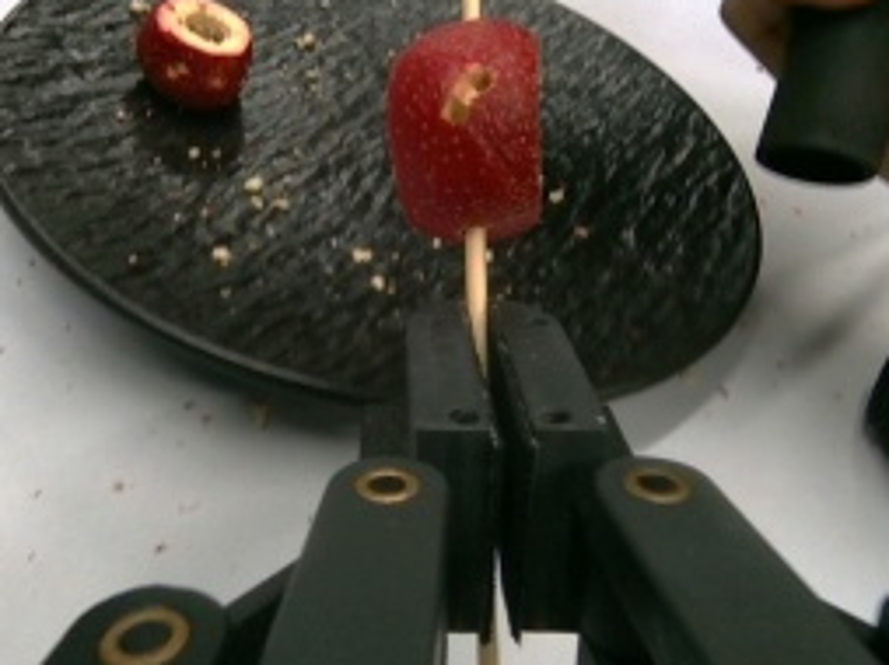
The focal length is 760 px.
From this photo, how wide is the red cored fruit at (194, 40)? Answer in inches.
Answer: 1.1 in.
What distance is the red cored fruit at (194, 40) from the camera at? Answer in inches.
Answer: 7.6 in.
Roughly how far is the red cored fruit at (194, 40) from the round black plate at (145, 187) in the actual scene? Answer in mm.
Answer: 44 mm.
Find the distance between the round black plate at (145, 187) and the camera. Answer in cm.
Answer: 17.7 cm.
